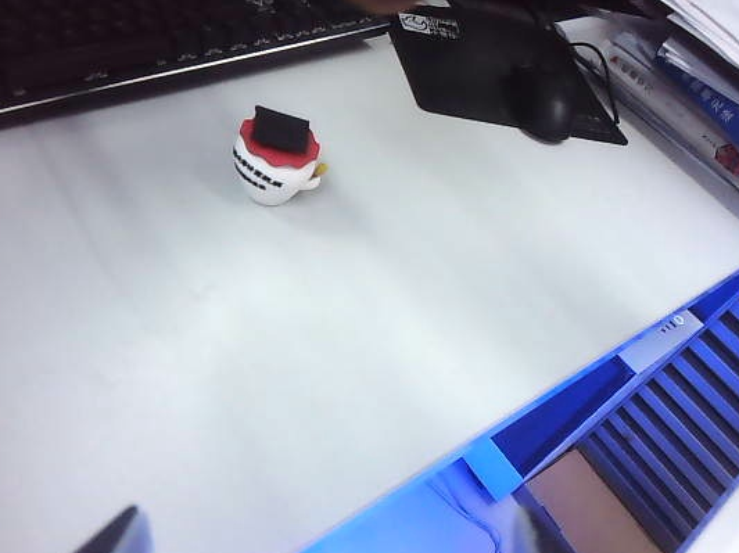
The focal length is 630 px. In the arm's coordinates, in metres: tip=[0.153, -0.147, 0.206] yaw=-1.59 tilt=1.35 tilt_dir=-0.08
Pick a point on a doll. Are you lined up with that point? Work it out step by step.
Doll: pixel (276, 161)
Going straight down, the gripper lands: below the image
Error right in the image ≈ -0.029 m
Error up in the image ≈ 0.283 m
Image right, in the arm's axes = (cos(yaw), sin(yaw)) = (cos(-1.59), sin(-1.59)) = (-0.019, -1.000)
Image up, in the arm's axes = (-sin(yaw), cos(yaw)) = (1.000, -0.019)
Move = error right × image right + error up × image up = -0.029 × (-0.019, -1.000) + 0.283 × (1.000, -0.019) = (0.284, 0.024) m
Goal = tip + move = (0.153, -0.147) + (0.284, 0.024) = (0.437, -0.123) m
Length of the move = √(0.284² + 0.024²) = 0.285 m
Lined up (within 0.02 m)? 0.285 ≥ 0.02, so no
